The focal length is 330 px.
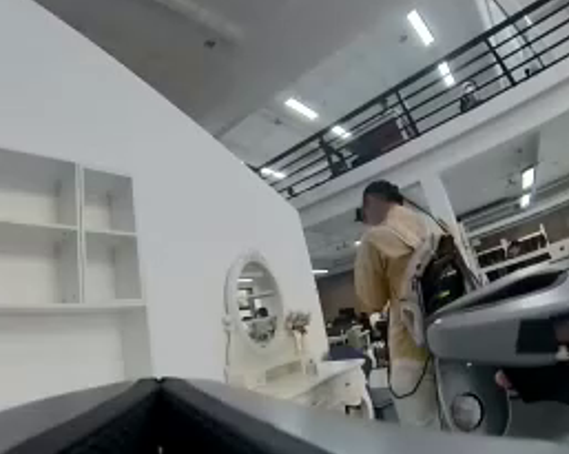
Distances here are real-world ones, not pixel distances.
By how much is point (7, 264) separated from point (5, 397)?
0.559m

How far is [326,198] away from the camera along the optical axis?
18.556 ft

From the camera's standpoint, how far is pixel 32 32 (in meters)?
1.474

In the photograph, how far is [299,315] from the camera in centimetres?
246.0

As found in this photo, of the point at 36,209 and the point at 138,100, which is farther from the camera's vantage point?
the point at 138,100

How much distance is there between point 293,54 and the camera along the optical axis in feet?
19.606

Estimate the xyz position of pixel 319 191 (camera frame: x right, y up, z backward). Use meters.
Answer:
(0.586, 0.576, -5.669)

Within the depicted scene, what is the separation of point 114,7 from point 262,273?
4.695 m

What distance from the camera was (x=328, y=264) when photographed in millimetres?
7209

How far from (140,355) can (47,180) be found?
93.4 cm

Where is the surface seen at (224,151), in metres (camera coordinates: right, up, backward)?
(-0.468, 0.619, -2.678)

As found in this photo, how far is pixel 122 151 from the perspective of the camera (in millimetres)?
1785

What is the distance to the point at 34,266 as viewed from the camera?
3.792ft

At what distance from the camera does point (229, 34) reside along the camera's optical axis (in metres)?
5.402

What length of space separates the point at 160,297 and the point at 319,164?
4749 mm

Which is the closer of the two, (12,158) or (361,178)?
(12,158)

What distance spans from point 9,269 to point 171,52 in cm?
514.8

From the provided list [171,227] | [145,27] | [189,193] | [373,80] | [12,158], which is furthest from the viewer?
[373,80]

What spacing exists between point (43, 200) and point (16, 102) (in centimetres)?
58.2

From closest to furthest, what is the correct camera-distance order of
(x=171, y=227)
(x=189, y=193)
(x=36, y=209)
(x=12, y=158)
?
(x=12, y=158) → (x=36, y=209) → (x=171, y=227) → (x=189, y=193)

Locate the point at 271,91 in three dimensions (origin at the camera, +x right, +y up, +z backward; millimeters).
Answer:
(-158, 2503, -6084)

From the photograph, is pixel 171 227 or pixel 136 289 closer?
pixel 136 289

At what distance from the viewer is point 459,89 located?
16.821 feet
